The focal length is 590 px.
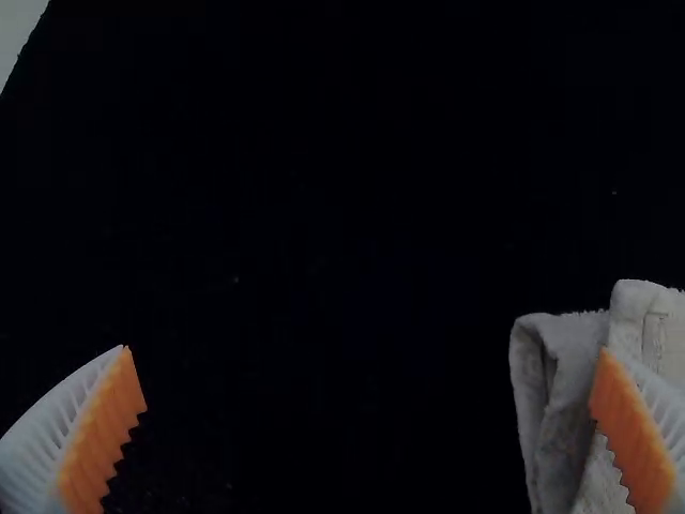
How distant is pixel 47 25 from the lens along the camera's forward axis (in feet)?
0.940

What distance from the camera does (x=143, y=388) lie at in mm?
191

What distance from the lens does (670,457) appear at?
0.252 feet

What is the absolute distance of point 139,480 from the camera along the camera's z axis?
175mm

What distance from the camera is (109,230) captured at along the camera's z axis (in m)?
0.221

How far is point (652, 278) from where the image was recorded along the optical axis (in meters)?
0.236

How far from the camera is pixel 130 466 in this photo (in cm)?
17.7
